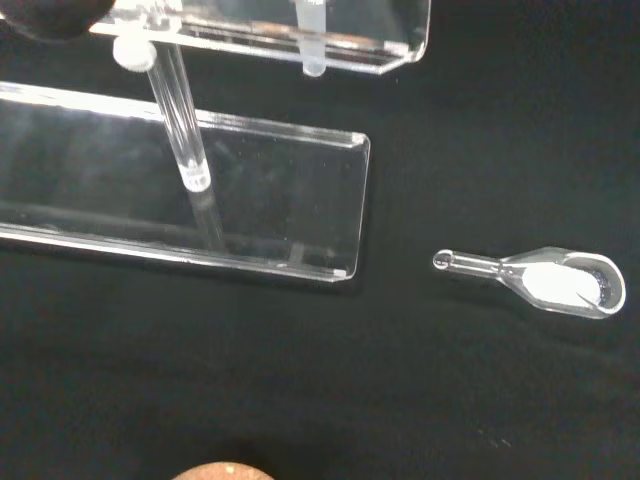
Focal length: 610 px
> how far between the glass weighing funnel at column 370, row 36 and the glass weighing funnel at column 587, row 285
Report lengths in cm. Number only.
23
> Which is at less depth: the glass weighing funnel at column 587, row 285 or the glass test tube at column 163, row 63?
glass test tube
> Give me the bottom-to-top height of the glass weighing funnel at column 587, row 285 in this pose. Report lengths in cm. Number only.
2
